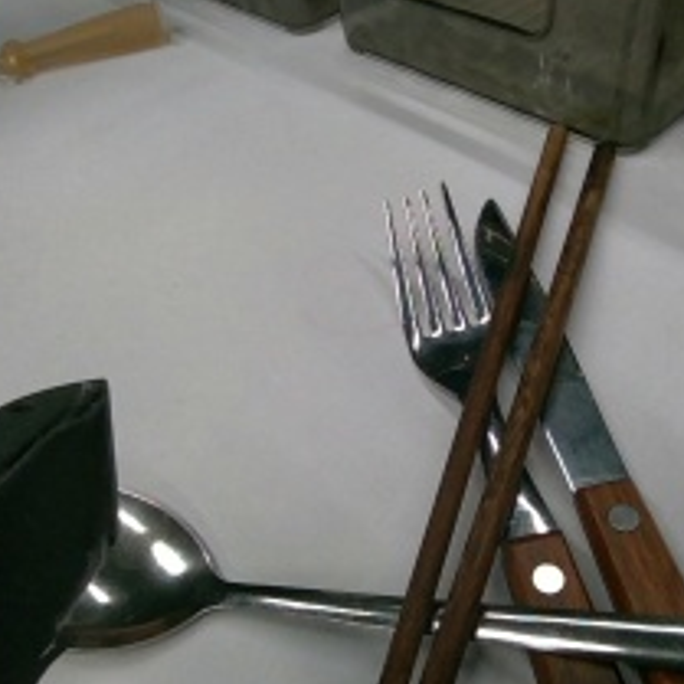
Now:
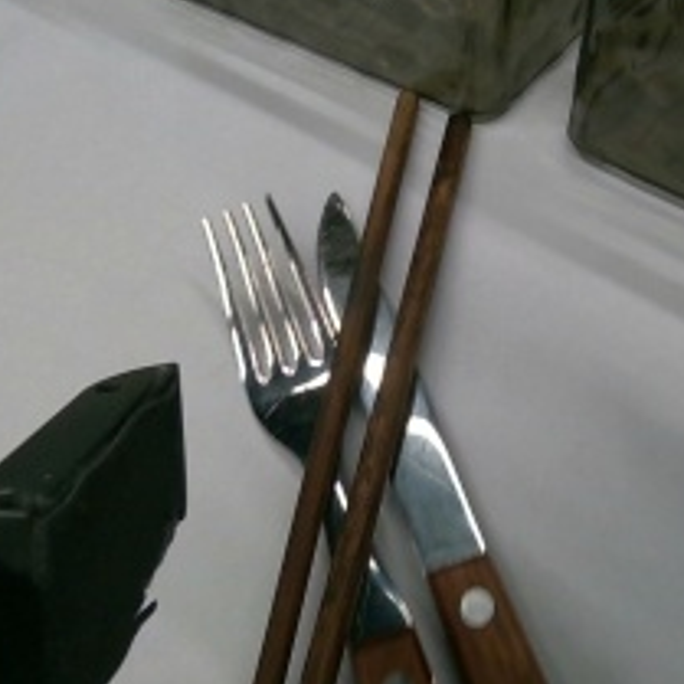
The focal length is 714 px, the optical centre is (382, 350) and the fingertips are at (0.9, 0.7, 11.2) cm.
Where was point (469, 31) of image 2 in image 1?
[622, 73]
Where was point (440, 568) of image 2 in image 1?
[587, 486]
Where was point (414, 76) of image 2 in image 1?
[565, 113]
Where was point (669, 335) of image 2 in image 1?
out of view
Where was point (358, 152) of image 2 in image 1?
[512, 172]
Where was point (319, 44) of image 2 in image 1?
[480, 87]
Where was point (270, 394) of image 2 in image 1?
[429, 347]
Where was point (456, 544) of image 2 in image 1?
[602, 472]
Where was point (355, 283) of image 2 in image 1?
[509, 267]
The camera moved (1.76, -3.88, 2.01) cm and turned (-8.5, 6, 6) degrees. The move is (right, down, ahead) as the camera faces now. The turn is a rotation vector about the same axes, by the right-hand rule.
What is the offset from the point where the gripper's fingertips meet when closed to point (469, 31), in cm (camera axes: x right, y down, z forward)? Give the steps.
Same point in image 1: (622, 73)
Lens distortion: small
Without the rotation = (622, 73) rotated by (8.5, -6, -6) degrees = (519, -69)
Parallax in y = -69 - 31 = -100 px
Pixels from centre = -69 - 350 = -419 px
Depth = (focal length * move down - pixels from centre * move ahead) / parallax = (714 * (-3.88) - (-419) * 2.01) / (-100) = (-2770.32 - (-842.19)) / (-100) = -1928.13 / (-100) = 19.3 cm
Right of the camera = (x - centre x) * depth / focal length = (469 - 382) * 19.3 / 714 = 2.4 cm
Down from the camera = (y - centre y) * depth / focal length = (31 - 350) * 19.3 / 714 = -8.6 cm
From the fingertips = (right, down, depth) - fingertips = (2.4, -8.6, 19.3) - (0.9, 0.7, 11.2) = (1.5, -9.3, 8.1) cm
Between the fingers? no
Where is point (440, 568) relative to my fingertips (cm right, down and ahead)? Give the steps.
Same point in image 1: (587, 486)
Lens distortion: small
Without the rotation = (587, 486) rotated by (8.5, -6, -6) degrees = (513, 359)
Parallax in y = 359 - 568 = -209 px
Pixels from centre = 359 - 350 = 9 px
Depth = (focal length * move down - pixels from centre * move ahead) / parallax = (714 * (-3.88) - 9 * 2.01) / (-209) = (-2770.32 - 18.09) / (-209) = -2788.41 / (-209) = 13.3 cm
Right of the camera = (x - centre x) * depth / focal length = (440 - 382) * 13.3 / 714 = 1.1 cm
Down from the camera = (y - centre y) * depth / focal length = (568 - 350) * 13.3 / 714 = 4.1 cm
From the fingertips = (right, down, depth) - fingertips = (1.1, 4.1, 13.3) - (0.9, 0.7, 11.2) = (0.2, 3.4, 2.1) cm
Between the fingers? no
